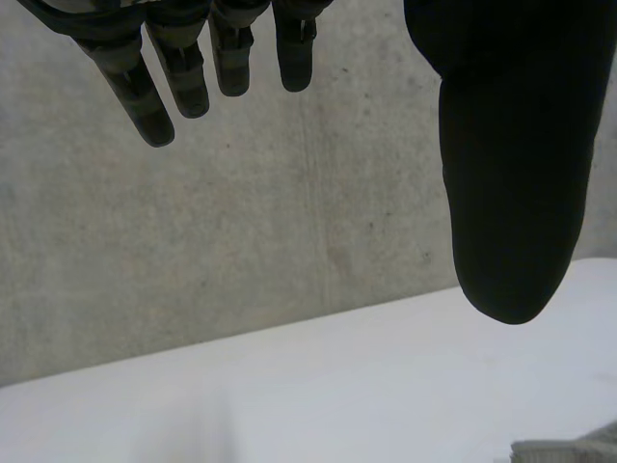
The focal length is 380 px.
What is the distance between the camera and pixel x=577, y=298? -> 0.649 m
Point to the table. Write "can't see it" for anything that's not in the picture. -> x=336, y=385
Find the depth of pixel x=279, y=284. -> 0.664 m
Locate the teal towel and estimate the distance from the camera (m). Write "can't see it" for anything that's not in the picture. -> can't see it
